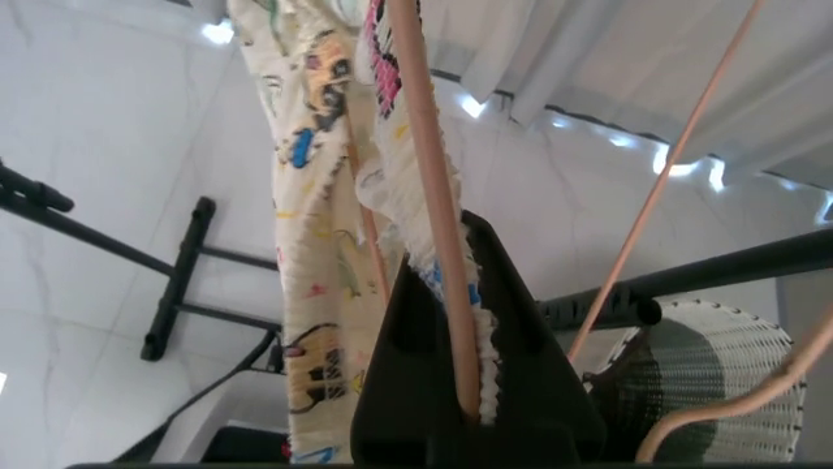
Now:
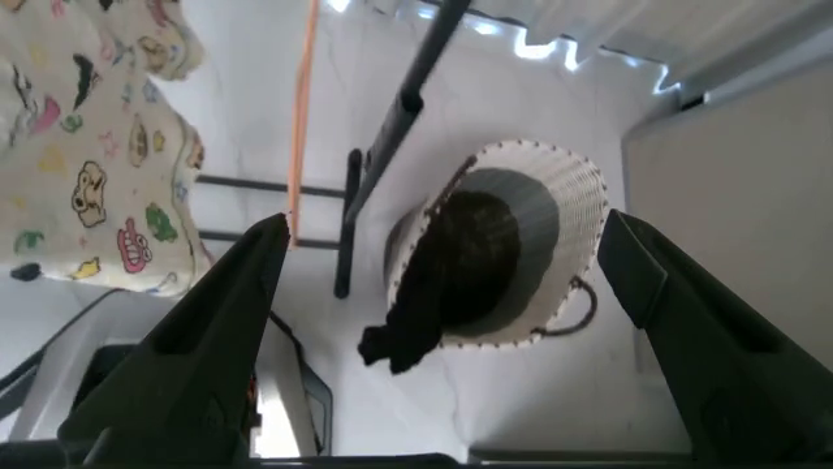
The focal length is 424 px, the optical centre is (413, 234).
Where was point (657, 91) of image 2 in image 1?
[822, 221]
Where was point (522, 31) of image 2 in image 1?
[663, 148]
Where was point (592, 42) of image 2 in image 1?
[747, 166]
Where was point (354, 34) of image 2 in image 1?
[487, 142]
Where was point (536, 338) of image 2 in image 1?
out of view
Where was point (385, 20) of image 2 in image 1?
[519, 130]
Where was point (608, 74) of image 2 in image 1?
[758, 197]
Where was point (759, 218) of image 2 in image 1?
out of view
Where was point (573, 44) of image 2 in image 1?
[719, 164]
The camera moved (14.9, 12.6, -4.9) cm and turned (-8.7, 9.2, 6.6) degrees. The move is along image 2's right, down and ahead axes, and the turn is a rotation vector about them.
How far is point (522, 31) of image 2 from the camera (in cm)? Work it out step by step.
Same point in image 1: (663, 148)
Lens distortion: small
Corrected for the turn = (663, 148) rotated by (8.7, -9.2, -6.6) degrees = (573, 64)
Disparity in x = 573 - 522 = 51 px
Pixels from centre = 573 - 413 = 160 px
Depth = (focal length * move right - pixels from centre * move ahead) / disparity = (424 * 14.9 - 160 * (-4.9)) / 51 = (6317.6 - (-784)) / 51 = 7101.6 / 51 = 139.2 cm
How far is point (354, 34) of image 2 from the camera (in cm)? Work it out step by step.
Same point in image 1: (487, 142)
Lens distortion: small
Corrected for the turn = (487, 142) rotated by (8.7, -9.2, -6.6) degrees = (405, 69)
Disparity in x = 405 - 354 = 51 px
Pixels from centre = 405 - 413 = -8 px
Depth = (focal length * move right - pixels from centre * move ahead) / disparity = (424 * 14.9 - (-8) * (-4.9)) / 51 = (6317.6 - 39.2) / 51 = 6278.4 / 51 = 123.1 cm
